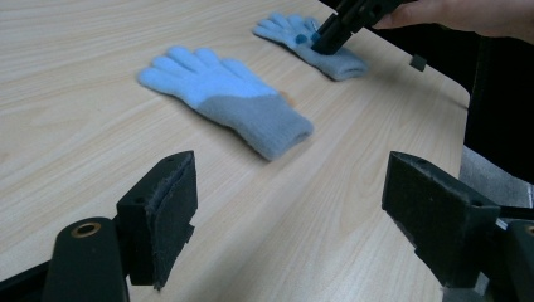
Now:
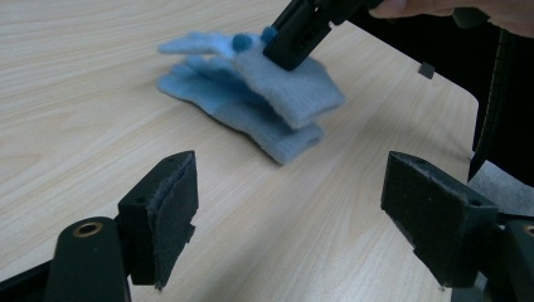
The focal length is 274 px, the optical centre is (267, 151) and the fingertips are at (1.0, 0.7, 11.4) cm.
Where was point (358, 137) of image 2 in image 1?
[349, 131]
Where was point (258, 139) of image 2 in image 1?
[245, 134]
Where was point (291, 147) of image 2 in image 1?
[279, 143]
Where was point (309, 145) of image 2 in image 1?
[298, 140]
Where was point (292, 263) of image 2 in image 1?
[280, 264]
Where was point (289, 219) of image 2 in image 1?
[277, 217]
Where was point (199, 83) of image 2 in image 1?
[183, 77]
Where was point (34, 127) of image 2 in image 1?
[1, 124]
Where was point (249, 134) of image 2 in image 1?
[236, 129]
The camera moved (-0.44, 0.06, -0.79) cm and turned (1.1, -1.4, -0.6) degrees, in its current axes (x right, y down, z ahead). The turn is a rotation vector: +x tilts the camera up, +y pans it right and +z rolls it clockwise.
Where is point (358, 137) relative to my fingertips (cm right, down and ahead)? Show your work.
Match in image 1: (349, 131)
Lens distortion: small
With the camera's turn undone = (349, 131) rotated by (-1.1, 1.4, 0.6) degrees = (356, 137)
Parallax in x = 356 - 358 = -2 px, too small to triangulate
Depth by eye ≈ 24.8 cm
Right of the camera = (x - centre x) · depth / focal length = (358 - 267) · 24.8 / 274 = 8.2 cm
Down from the camera = (y - centre y) · depth / focal length = (137 - 151) · 24.8 / 274 = -1.3 cm
Offset = (right, down, depth) - fingertips = (8.2, -1.3, 24.8) - (1.0, 0.7, 11.4) = (7.2, -2.0, 13.4) cm
Would the fingertips close on that exact spot? no
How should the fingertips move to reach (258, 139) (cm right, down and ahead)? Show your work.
Match in image 1: (245, 134)
Lens distortion: small
With the camera's turn undone = (245, 134) rotated by (-1.1, 1.4, 0.6) degrees = (252, 139)
Parallax in x = 252 - 258 = -6 px, too small to triangulate
Depth by eye ≈ 19.1 cm
Right of the camera = (x - centre x) · depth / focal length = (258 - 267) · 19.1 / 274 = -0.6 cm
Down from the camera = (y - centre y) · depth / focal length = (139 - 151) · 19.1 / 274 = -0.8 cm
Offset = (right, down, depth) - fingertips = (-0.6, -0.8, 19.1) - (1.0, 0.7, 11.4) = (-1.6, -1.5, 7.7) cm
Would the fingertips close on that exact spot? no
